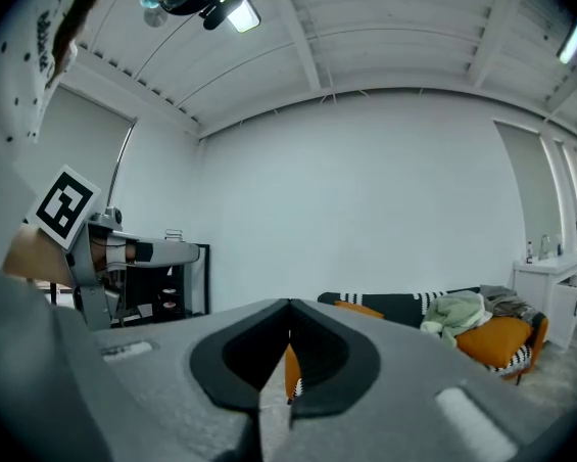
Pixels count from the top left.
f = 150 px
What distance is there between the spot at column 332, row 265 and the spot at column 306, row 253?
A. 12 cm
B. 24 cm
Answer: B. 24 cm
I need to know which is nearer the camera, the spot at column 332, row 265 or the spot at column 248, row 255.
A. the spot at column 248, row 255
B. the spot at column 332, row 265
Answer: B. the spot at column 332, row 265
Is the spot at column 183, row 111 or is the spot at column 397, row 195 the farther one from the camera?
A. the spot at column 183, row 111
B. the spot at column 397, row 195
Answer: A. the spot at column 183, row 111
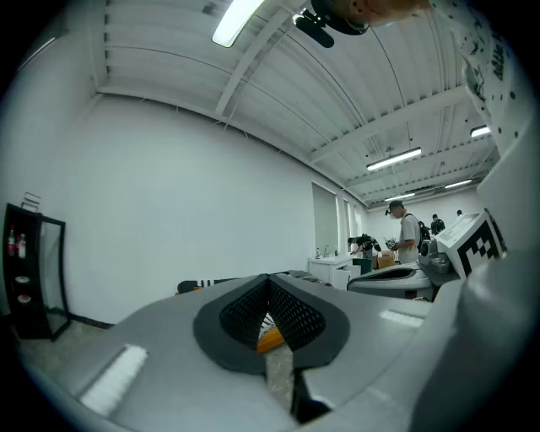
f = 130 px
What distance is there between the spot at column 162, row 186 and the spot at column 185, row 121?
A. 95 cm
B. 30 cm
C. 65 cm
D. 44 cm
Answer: A. 95 cm
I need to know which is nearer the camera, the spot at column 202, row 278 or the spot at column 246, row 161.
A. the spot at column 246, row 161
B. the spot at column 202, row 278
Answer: B. the spot at column 202, row 278
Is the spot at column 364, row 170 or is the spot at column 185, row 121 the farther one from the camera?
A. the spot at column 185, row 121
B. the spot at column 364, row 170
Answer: B. the spot at column 364, row 170
